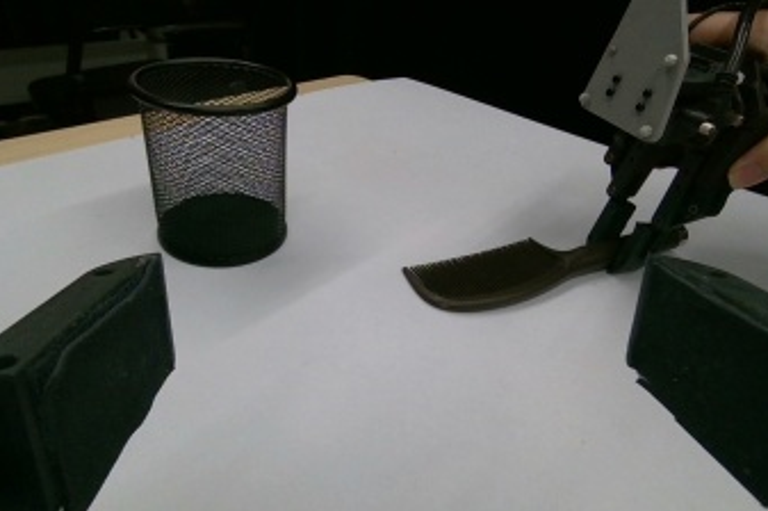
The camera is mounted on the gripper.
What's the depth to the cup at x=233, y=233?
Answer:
I'd say 0.290m.
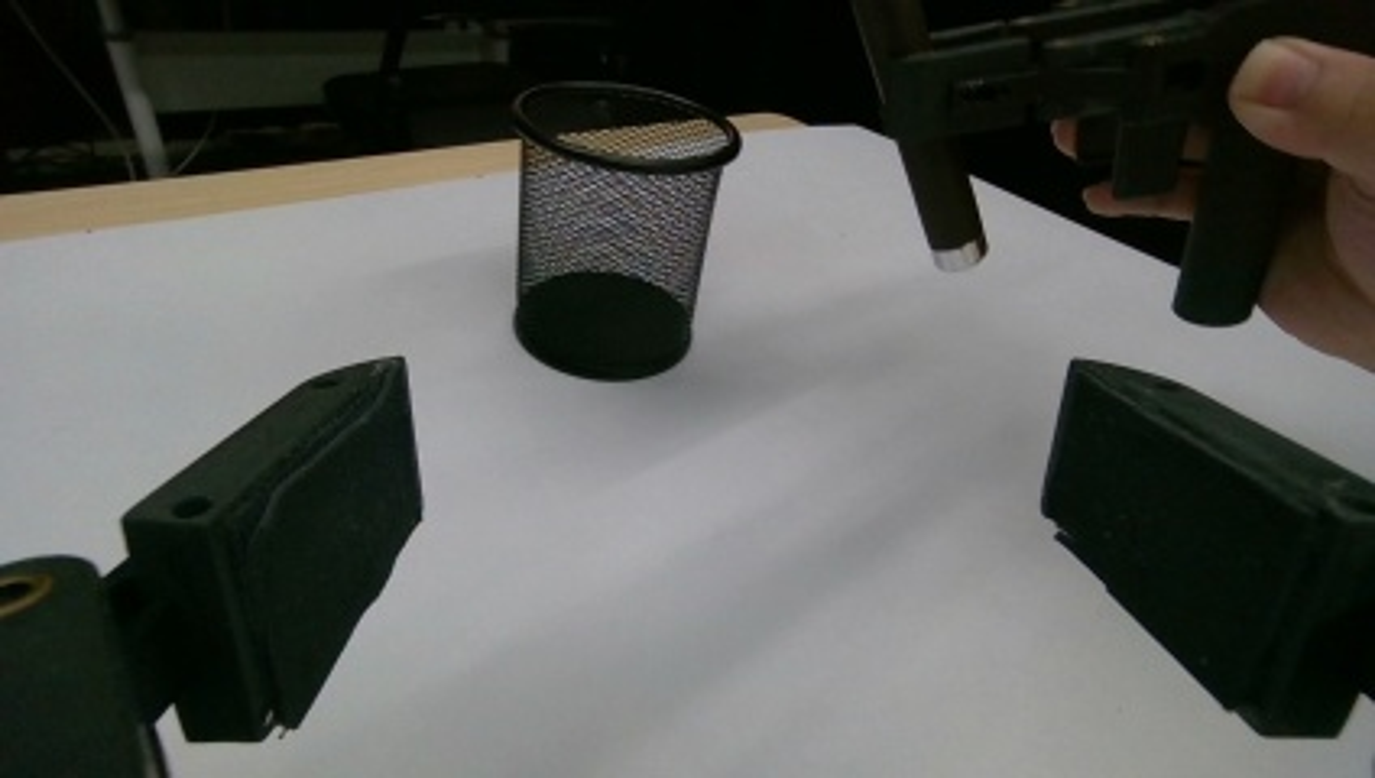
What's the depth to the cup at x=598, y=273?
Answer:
I'd say 0.272m.
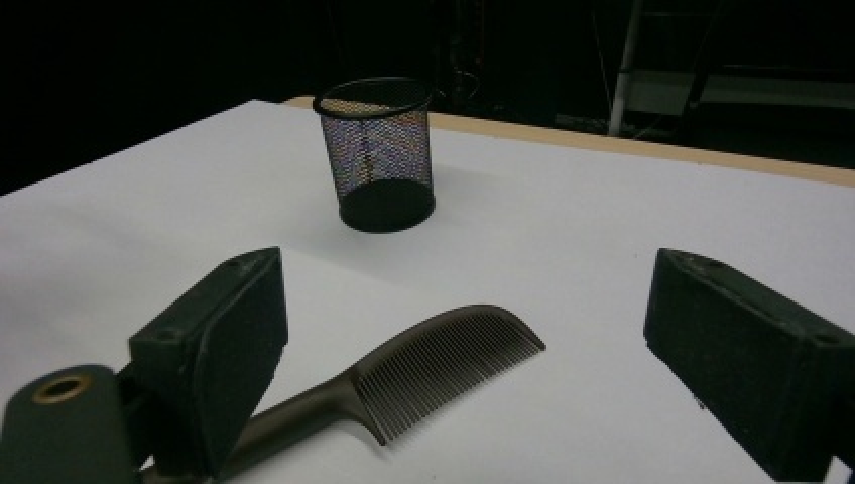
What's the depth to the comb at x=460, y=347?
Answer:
I'd say 0.242m.
